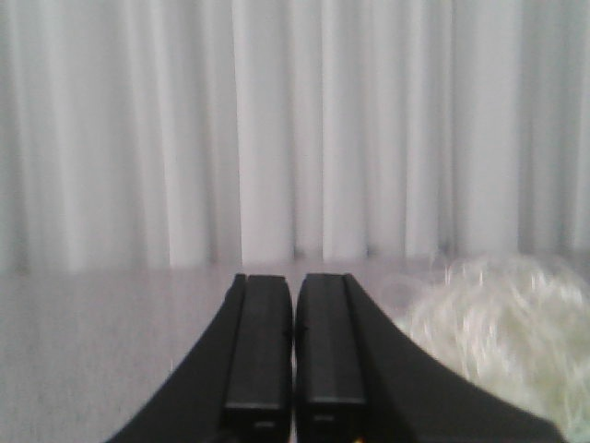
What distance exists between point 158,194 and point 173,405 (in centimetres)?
74.5

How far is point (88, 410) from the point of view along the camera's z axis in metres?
0.348

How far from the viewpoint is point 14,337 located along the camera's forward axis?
494mm

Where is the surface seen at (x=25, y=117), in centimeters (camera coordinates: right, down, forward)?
(-43.4, -13.4, 73.2)

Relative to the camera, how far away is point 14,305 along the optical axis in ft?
1.961

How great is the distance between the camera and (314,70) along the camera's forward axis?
2.375 ft

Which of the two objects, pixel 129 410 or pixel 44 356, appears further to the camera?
pixel 44 356

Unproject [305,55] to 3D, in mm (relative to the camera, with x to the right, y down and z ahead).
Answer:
(16, -231, 721)

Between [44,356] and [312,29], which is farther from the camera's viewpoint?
[312,29]

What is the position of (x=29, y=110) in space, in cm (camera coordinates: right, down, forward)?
(-42.6, -14.5, 73.0)

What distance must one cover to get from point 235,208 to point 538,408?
56.6 cm

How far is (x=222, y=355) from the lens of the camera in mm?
79

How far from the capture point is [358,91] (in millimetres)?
722

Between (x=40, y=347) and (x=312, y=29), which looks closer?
(x=40, y=347)

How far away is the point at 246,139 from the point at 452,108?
337 mm

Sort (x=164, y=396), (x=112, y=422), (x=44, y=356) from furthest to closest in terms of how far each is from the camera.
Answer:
(x=44, y=356) > (x=112, y=422) > (x=164, y=396)

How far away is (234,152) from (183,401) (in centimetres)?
70.2

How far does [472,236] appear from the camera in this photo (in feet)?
2.409

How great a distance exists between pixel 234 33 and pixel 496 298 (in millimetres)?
543

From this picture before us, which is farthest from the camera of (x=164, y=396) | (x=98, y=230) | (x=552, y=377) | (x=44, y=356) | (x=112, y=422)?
(x=98, y=230)

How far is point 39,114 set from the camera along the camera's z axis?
732 mm

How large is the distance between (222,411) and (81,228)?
778mm

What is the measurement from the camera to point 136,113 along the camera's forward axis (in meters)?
0.752
